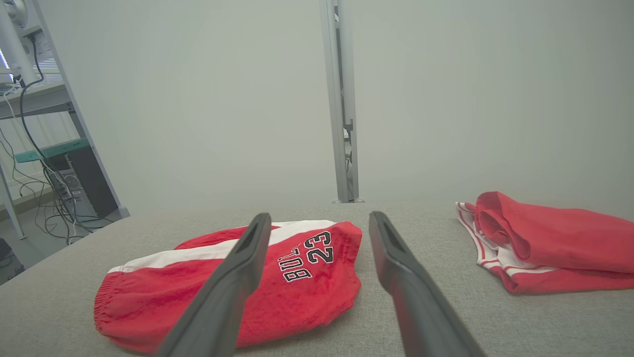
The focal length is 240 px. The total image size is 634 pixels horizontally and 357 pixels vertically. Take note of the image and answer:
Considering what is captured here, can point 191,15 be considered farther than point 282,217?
Yes

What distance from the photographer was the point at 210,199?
943 mm

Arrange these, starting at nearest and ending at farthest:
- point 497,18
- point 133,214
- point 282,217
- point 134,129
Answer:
point 282,217
point 497,18
point 134,129
point 133,214

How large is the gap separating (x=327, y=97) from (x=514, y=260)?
0.603 m

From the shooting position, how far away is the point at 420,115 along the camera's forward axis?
0.681 m

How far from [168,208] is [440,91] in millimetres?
1057

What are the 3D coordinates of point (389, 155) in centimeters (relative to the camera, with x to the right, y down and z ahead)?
(22.1, -13.1, 74.6)

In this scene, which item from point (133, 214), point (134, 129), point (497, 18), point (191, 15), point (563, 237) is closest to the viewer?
point (563, 237)

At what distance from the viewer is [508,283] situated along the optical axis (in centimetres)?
24.9

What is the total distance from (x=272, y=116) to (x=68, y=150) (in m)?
1.311

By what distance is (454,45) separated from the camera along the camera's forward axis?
0.597 meters

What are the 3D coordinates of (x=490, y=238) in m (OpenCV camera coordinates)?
(0.214, 0.049, 0.297)

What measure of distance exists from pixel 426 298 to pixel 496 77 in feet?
2.505

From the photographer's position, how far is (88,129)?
918mm

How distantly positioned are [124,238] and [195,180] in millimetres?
485

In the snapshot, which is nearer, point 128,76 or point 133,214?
point 128,76

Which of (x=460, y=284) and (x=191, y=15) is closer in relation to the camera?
(x=460, y=284)

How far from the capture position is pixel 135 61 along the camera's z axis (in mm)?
776

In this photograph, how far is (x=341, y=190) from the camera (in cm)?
82.5

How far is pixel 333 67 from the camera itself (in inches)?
26.76

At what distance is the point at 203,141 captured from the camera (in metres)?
0.848

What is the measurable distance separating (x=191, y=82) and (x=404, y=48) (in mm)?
644

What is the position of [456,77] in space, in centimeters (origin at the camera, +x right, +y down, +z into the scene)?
(36.3, -31.6, 62.3)
